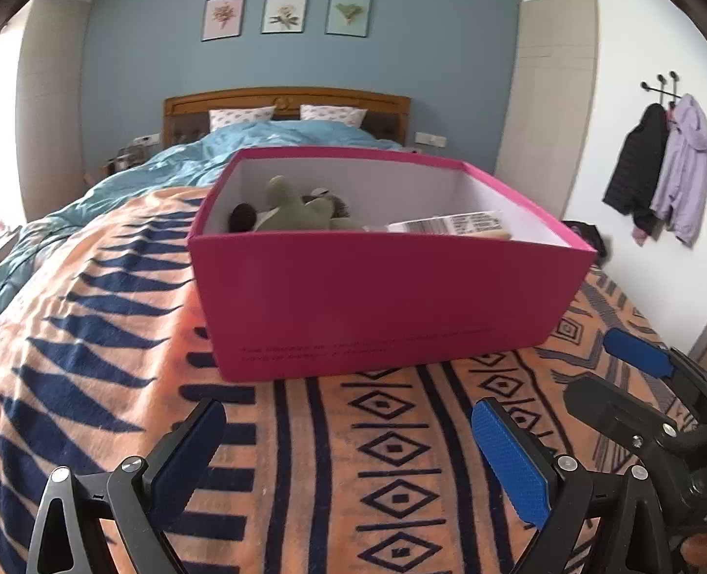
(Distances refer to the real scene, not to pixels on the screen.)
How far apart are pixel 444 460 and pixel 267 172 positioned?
1.092ft

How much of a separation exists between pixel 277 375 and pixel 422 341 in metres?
0.100

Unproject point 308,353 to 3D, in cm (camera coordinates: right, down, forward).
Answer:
(-2.8, 4.1, 18.0)

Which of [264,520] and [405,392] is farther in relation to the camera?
[405,392]

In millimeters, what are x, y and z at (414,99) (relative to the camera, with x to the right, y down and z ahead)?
(447, -1394, 1877)

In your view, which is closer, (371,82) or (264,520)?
(264,520)

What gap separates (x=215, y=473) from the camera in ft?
0.423

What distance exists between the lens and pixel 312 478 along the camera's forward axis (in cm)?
13.8

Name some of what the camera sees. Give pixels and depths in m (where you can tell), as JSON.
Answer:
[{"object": "wall hook", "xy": [662, 90]}, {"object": "green plush frog toy", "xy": [298, 210], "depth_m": 0.235}, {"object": "barcode label", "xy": [454, 225], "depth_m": 0.167}]

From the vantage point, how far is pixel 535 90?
1531 mm

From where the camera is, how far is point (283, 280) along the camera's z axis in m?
0.144

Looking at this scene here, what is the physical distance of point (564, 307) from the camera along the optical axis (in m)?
0.219

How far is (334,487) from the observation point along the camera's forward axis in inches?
5.32

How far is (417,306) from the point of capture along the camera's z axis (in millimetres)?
174

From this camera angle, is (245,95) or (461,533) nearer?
(461,533)

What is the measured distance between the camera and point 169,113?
163.4 cm

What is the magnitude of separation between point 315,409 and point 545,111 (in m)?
2.296

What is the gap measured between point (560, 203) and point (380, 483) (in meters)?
2.011
